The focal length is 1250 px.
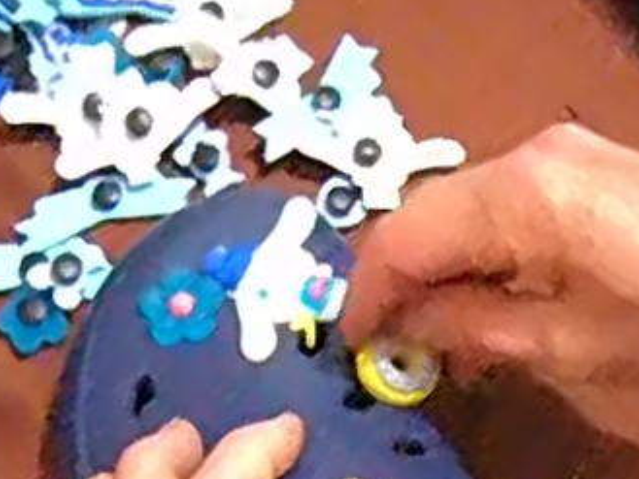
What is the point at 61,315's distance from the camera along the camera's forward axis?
0.43 metres

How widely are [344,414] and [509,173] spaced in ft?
0.28

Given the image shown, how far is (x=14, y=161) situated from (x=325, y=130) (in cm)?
11.5

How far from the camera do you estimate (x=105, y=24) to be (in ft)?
1.60

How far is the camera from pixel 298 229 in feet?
1.28

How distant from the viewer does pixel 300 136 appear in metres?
0.46

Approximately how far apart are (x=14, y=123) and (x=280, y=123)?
0.10m

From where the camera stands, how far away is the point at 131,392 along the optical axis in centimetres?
37.1

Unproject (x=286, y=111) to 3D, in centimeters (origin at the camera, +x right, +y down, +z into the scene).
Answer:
(-1.3, -4.7, 46.7)

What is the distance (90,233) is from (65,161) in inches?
1.16

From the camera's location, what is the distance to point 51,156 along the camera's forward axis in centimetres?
45.7

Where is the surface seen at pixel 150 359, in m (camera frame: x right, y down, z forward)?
(-0.051, 0.036, 0.373)

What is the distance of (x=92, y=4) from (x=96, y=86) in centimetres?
3.9

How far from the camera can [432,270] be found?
32.2 cm

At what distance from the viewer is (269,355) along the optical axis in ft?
1.20

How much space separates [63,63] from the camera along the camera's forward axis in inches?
18.57

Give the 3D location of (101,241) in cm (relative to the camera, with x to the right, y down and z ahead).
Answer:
(-7.8, 0.1, 44.6)
